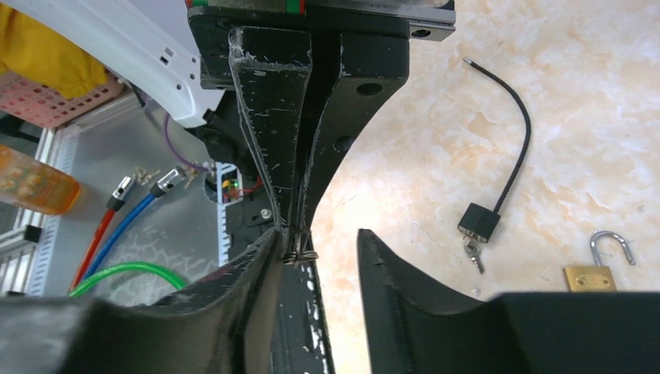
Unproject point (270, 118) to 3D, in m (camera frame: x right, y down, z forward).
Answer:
(-0.019, -0.023, 0.110)

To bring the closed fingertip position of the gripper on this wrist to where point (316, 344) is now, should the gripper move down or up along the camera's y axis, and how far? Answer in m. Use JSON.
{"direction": "down", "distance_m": 0.152}

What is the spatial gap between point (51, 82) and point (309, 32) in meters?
0.726

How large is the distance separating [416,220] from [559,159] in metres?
0.169

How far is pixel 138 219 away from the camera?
1.779ft

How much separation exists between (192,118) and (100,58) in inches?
3.71

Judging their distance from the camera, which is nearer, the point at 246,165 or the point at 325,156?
the point at 325,156

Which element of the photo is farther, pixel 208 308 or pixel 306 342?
pixel 306 342

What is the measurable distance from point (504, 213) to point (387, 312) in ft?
1.098

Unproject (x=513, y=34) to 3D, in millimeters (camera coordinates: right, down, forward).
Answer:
(250, -211, 454)

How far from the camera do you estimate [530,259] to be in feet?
1.107

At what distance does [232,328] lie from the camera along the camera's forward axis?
0.219 ft

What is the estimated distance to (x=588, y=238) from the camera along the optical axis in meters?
0.327

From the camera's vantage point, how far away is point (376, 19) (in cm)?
9.1

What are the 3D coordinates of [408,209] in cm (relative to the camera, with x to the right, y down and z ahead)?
(9.3, 2.4, 40.3)

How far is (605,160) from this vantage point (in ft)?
1.151

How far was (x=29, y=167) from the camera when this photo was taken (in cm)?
54.3

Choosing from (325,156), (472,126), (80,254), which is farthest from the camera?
(80,254)

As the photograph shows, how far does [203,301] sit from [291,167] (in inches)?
2.73

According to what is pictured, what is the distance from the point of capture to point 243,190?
484mm

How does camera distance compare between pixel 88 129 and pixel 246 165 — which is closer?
pixel 246 165

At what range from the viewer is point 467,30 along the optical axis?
48.3cm

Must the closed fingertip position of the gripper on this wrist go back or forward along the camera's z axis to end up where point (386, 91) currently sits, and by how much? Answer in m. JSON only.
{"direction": "back", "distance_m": 0.047}

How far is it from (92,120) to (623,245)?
90.9 centimetres

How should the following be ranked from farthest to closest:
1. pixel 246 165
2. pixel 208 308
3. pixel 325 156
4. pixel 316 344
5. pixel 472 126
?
1. pixel 246 165
2. pixel 472 126
3. pixel 316 344
4. pixel 325 156
5. pixel 208 308

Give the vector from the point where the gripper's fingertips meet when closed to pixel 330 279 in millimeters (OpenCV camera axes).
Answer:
(4, 86, 251)

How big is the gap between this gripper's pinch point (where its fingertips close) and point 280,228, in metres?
0.020
